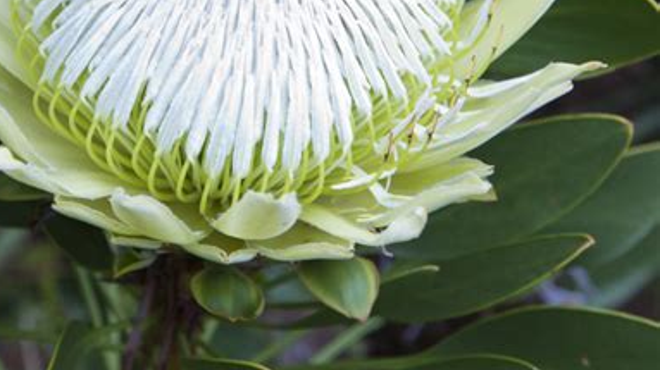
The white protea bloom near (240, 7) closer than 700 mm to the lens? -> Yep
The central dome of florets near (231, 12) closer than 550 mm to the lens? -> Yep
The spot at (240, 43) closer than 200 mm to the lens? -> Nope
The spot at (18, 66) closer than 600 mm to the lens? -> Yep
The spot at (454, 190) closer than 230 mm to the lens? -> Nope
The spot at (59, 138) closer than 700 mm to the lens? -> Yep
